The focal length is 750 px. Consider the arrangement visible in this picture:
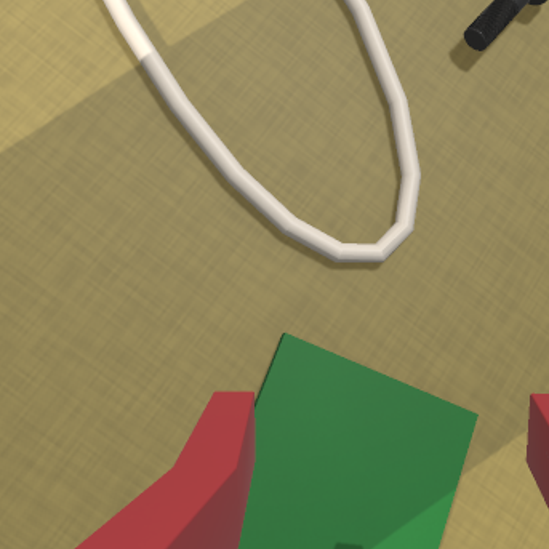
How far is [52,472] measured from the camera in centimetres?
17.3

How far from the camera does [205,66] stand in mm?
194

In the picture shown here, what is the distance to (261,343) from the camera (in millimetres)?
186

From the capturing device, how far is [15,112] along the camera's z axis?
0.18 m

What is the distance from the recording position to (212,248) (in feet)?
0.61

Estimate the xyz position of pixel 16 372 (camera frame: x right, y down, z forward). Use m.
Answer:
(-0.057, 0.021, 0.175)

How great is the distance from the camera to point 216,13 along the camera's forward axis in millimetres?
197

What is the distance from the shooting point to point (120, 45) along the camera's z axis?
0.19m

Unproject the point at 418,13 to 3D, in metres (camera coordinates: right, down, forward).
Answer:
(0.041, -0.075, 0.208)

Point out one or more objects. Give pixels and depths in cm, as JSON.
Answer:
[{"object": "tile", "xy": [349, 485], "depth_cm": 18.0}]

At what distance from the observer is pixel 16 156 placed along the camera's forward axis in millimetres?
182
